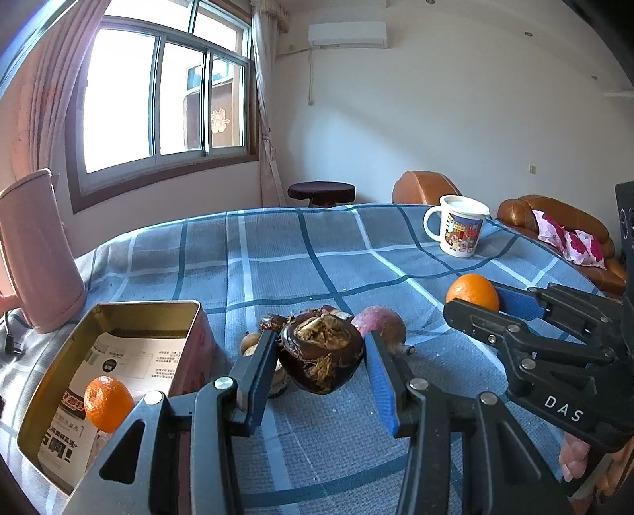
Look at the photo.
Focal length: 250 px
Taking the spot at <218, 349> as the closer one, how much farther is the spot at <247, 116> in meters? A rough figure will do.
Along the optical axis, the spot at <247, 116> is offset behind the spot at <218, 349> by 1.8m.

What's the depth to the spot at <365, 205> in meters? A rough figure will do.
The distance between the lens and the spot at <365, 205> is 0.5m.

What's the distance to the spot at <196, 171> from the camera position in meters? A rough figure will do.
The distance between the lens and the spot at <196, 171> is 1.5m.

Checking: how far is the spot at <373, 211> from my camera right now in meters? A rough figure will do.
The camera depth at the spot at <373, 211> is 0.5m.

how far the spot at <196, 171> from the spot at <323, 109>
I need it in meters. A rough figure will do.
The actual distance between the spot at <196, 171> and the spot at <323, 109> is close to 1.5m.

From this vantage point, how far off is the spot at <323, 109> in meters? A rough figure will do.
In this image, the depth of the spot at <323, 109> is roughly 2.2m.

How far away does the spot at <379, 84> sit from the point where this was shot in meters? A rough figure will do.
In this image, the depth of the spot at <379, 84> is roughly 2.0m.

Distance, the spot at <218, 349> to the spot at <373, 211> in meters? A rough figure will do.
The real-world distance between the spot at <218, 349> and the spot at <373, 211> is approximately 0.4m.

